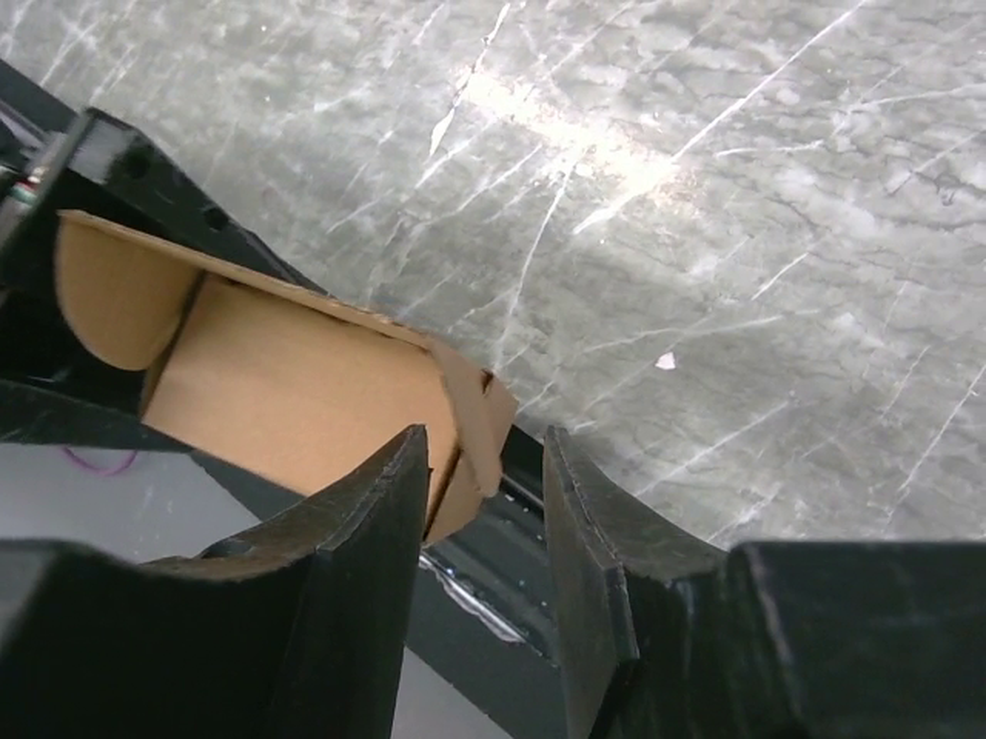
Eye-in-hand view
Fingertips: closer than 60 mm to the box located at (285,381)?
no
